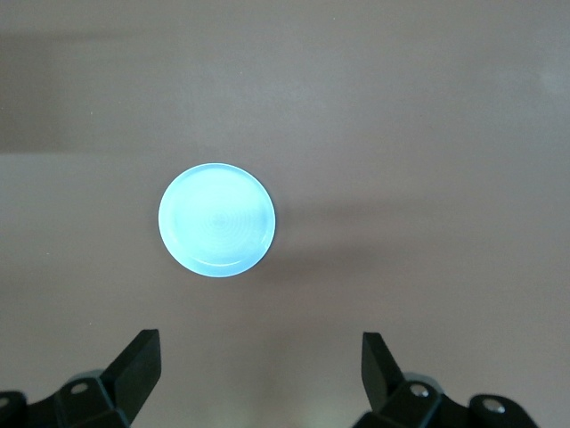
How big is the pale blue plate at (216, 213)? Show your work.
True span ≈ 18.6 cm
Opposite edges: (158, 220), (274, 220)
Apparent span = 274 - 158 = 116 px
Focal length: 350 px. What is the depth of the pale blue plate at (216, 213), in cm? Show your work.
Distance from the camera = focal length × true span / apparent span = 350 × 18.6 / 116 = 56.1 cm
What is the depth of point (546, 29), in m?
0.513
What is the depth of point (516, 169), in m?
0.552
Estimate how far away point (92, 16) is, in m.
0.503
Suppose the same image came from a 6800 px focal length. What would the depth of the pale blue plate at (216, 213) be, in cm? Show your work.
Distance from the camera = focal length × true span / apparent span = 6800 × 18.6 / 116 = 1090.3 cm
